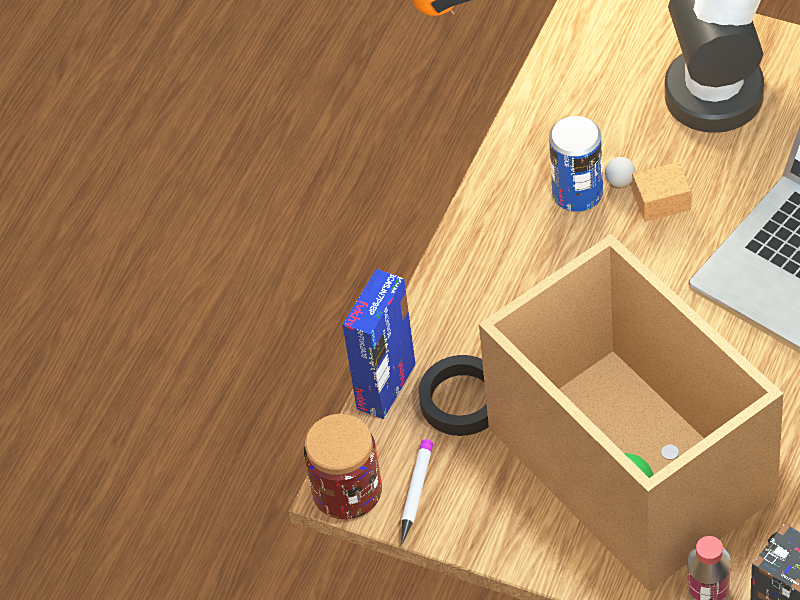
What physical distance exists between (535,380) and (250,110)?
5.589 ft

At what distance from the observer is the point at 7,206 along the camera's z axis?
4593 millimetres

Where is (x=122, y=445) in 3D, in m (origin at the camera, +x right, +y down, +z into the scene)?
(-0.440, 0.231, 4.284)

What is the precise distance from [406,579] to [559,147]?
949mm

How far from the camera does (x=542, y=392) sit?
3080 millimetres

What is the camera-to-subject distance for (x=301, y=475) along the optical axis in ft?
13.855

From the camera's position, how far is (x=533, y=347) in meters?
3.221

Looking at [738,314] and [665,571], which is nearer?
[665,571]

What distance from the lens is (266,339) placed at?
14.382 ft

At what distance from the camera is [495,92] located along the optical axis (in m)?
4.654

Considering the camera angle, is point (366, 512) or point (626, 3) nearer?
point (366, 512)

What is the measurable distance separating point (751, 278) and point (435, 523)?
521 mm

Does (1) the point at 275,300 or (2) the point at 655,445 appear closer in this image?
(2) the point at 655,445

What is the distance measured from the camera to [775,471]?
3163 millimetres

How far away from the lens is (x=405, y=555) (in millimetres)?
3226

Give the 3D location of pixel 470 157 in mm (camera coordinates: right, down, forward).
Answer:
(119, -241, 4574)

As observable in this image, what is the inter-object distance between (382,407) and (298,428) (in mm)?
981
